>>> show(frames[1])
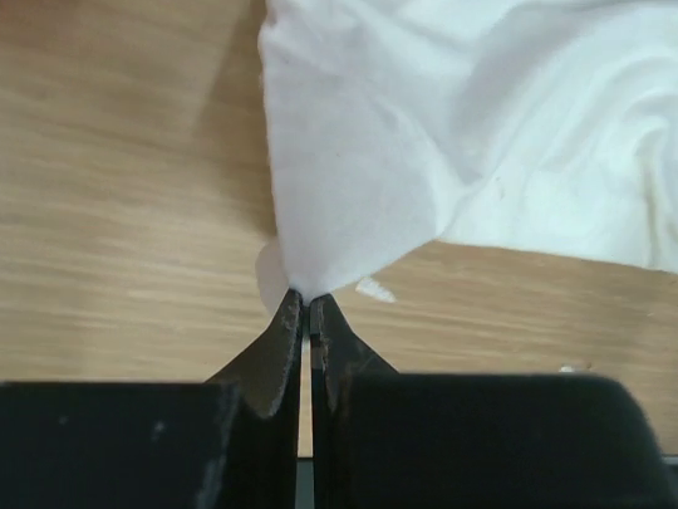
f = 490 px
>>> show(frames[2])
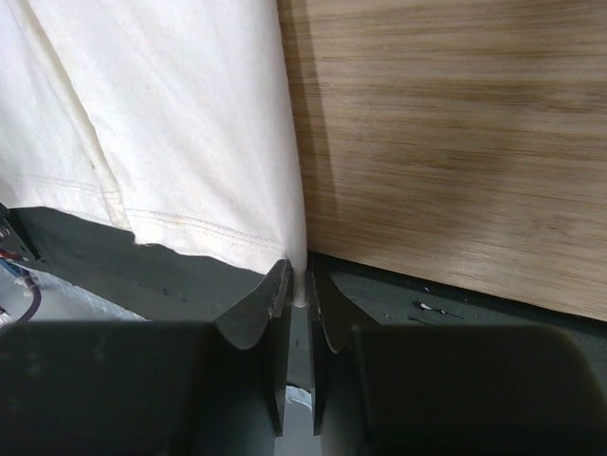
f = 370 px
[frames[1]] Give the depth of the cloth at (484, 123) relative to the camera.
28.9 cm

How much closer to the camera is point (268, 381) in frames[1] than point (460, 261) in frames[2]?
3.7 cm

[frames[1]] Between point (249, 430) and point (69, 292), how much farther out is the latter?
23.7 cm

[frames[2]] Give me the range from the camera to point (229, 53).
11.0 cm

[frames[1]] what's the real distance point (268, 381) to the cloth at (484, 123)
25.0 cm

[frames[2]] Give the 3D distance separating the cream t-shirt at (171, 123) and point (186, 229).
5.3 cm

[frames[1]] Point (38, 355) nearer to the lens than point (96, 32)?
no

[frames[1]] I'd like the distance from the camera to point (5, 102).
23.9 cm

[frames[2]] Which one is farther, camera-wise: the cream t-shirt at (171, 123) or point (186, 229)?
point (186, 229)

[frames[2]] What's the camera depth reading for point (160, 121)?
14.6 cm

